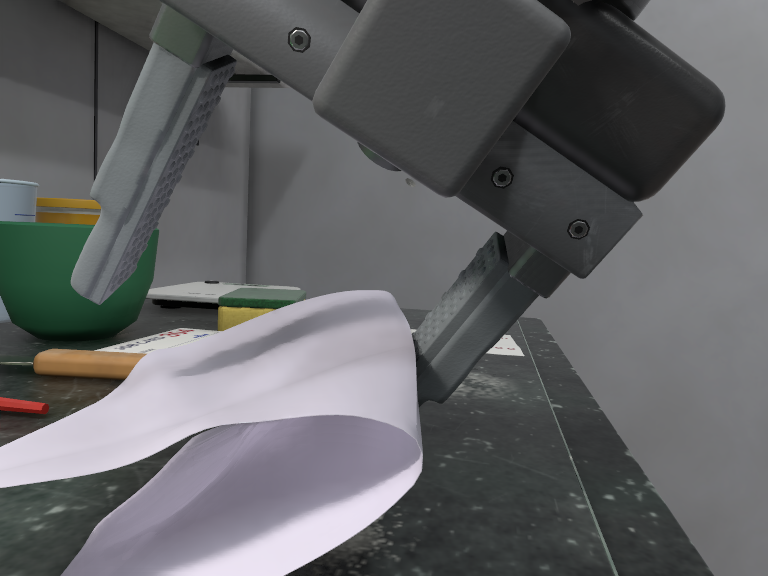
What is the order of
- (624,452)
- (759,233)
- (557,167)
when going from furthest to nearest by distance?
(759,233) > (624,452) > (557,167)

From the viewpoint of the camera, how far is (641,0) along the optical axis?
0.125 m

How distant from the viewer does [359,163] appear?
4.786ft

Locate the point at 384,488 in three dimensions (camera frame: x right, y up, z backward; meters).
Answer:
(0.000, -0.035, -0.110)

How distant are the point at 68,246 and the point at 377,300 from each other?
0.295 meters

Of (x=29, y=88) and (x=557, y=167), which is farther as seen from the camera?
(x=29, y=88)

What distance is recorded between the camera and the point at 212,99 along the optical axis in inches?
6.30

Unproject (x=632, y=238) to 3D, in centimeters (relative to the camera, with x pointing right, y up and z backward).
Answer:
(53.9, 10.7, -137.8)

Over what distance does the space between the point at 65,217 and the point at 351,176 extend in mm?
882

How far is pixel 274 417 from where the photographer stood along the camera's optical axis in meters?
0.104

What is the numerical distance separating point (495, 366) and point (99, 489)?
0.295m

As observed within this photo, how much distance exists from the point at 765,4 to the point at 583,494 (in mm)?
1443

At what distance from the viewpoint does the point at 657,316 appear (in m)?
1.382

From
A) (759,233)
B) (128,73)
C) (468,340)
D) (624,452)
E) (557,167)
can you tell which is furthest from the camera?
(759,233)

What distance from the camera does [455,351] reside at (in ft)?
0.561

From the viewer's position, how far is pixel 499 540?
0.629ft

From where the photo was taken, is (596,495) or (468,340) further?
(596,495)

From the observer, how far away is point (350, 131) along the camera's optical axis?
0.113 meters

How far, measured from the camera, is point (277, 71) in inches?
5.14

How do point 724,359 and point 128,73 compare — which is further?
point 724,359

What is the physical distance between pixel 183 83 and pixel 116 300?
0.360 meters

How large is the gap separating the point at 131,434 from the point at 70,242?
333 millimetres

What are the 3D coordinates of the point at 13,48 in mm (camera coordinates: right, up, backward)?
(-437, 282, -748)
